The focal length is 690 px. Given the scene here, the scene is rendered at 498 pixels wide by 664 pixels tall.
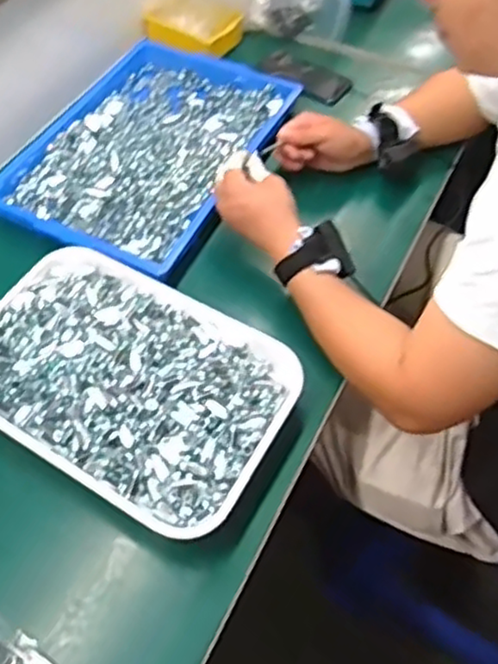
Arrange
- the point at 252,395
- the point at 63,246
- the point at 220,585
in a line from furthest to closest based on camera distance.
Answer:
the point at 63,246, the point at 252,395, the point at 220,585

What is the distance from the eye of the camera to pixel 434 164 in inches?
38.06

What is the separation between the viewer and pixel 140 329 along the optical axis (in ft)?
2.474

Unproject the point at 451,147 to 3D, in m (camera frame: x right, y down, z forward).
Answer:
(0.282, -0.260, 0.976)

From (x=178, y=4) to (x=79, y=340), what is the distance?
64.1 centimetres

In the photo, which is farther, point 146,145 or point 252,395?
point 146,145

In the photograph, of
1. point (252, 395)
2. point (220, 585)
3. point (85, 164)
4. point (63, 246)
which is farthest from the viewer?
point (85, 164)

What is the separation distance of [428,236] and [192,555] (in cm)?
57.4

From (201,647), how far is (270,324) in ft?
1.117

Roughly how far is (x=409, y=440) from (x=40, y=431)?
0.432 metres

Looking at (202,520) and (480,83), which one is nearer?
(202,520)

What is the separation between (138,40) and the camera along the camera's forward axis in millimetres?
1048

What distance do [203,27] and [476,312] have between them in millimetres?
727

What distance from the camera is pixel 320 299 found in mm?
766

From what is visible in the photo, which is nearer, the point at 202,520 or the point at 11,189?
the point at 202,520

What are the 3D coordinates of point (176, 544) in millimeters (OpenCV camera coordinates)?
(-72, 203, 686)

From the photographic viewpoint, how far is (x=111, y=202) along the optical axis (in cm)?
88.1

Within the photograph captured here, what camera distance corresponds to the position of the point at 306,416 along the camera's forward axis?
746 millimetres

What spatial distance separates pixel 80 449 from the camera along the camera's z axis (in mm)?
680

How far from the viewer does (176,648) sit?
64.4 cm

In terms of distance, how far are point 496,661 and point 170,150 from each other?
35.00 inches

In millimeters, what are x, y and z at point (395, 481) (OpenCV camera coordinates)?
(168, 172, 852)

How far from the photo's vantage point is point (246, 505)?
69.8 cm
